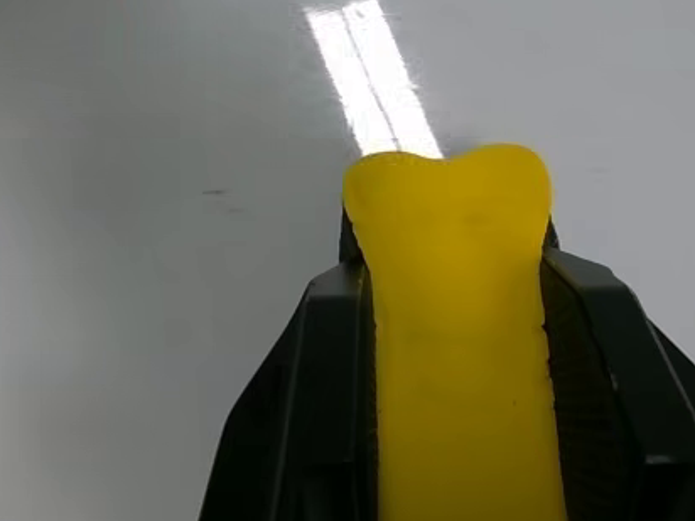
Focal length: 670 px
camera range to the surface at (314,479) (m):
0.061
Euclidean distance the surface at (393,214) to the surface at (404,321) (m):
0.015
distance the surface at (314,479) to the surface at (635,338) (m):
0.036
the surface at (404,321) depth value (m):
0.086
the surface at (275,420) depth from viewpoint (m):
0.066
